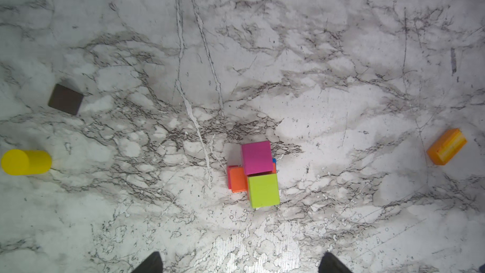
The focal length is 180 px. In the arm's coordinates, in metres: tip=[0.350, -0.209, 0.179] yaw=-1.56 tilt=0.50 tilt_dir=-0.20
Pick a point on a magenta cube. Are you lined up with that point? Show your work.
Magenta cube: at (256, 158)
Going straight down, the gripper lands at: (224, 199)
Offset right in the picture ≈ 0.028 m
Offset up in the picture ≈ 0.056 m
Picture right, in the arm's axes = (cos(yaw), sin(yaw)) = (cos(-1.56), sin(-1.56)) = (0.011, -1.000)
Picture up, in the arm's axes = (-sin(yaw), cos(yaw)) = (1.000, 0.011)
Move = offset right · picture right + offset up · picture up = 0.028 · (0.011, -1.000) + 0.056 · (1.000, 0.011) = (0.056, -0.027) m
Goal = tip + move = (0.350, -0.209) + (0.056, -0.027) = (0.406, -0.236) m
Distance to move = √(0.056² + (-0.027)²) = 0.062 m
Lined up (within 0.02 m)? 0.062 ≥ 0.02, so no
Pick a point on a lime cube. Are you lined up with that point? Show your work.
Lime cube: at (264, 190)
Going straight down, the gripper lands at: (224, 199)
Offset right in the picture ≈ 0.035 m
Offset up in the picture ≈ 0.025 m
Picture right, in the arm's axes = (cos(yaw), sin(yaw)) = (cos(-1.56), sin(-1.56)) = (0.011, -1.000)
Picture up, in the arm's axes = (-sin(yaw), cos(yaw)) = (1.000, 0.011)
Move = offset right · picture right + offset up · picture up = 0.035 · (0.011, -1.000) + 0.025 · (1.000, 0.011) = (0.025, -0.035) m
Goal = tip + move = (0.350, -0.209) + (0.025, -0.035) = (0.375, -0.244) m
Distance to move = √(0.025² + (-0.035)²) = 0.043 m
Lined up (within 0.02 m)? 0.043 ≥ 0.02, so no
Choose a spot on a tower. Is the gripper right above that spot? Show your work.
Tower: at (256, 174)
Going straight down, the gripper lands at: (224, 199)
Offset right in the picture ≈ 0.029 m
Offset up in the picture ≈ 0.040 m
Picture right, in the arm's axes = (cos(yaw), sin(yaw)) = (cos(-1.56), sin(-1.56)) = (0.011, -1.000)
Picture up, in the arm's axes = (-sin(yaw), cos(yaw)) = (1.000, 0.011)
Move = offset right · picture right + offset up · picture up = 0.029 · (0.011, -1.000) + 0.040 · (1.000, 0.011) = (0.040, -0.029) m
Goal = tip + move = (0.350, -0.209) + (0.040, -0.029) = (0.390, -0.238) m
Distance to move = √(0.040² + (-0.029)²) = 0.049 m
Lined up (within 0.02 m)? 0.049 ≥ 0.02, so no
